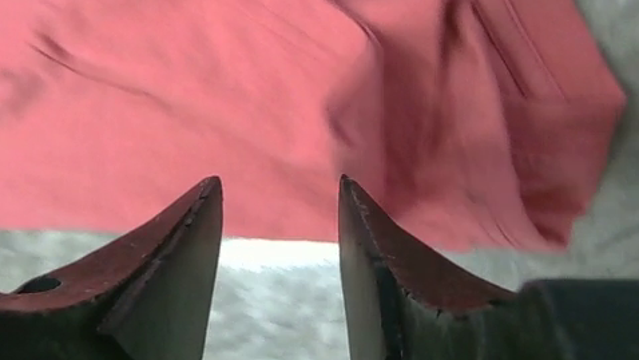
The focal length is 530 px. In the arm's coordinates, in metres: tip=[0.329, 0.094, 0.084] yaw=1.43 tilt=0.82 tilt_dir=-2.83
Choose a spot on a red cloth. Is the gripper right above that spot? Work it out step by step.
Red cloth: at (123, 4)
Going straight down, the gripper lands at: (347, 153)
Gap right in the image ≈ -0.117 m
Gap up in the image ≈ 0.059 m
Image right, in the arm's axes = (cos(yaw), sin(yaw)) = (cos(1.43), sin(1.43)) = (0.140, 0.990)
Image up, in the arm's axes = (-sin(yaw), cos(yaw)) = (-0.990, 0.140)
Move = gap right × image right + gap up × image up = -0.117 × (0.140, 0.990) + 0.059 × (-0.990, 0.140) = (-0.075, -0.108) m
Goal = tip + move = (0.329, 0.094) + (-0.075, -0.108) = (0.254, -0.014) m
Distance to move = √((-0.075)² + (-0.108)²) = 0.131 m
Lined up (within 0.02 m)? 0.131 ≥ 0.02, so no
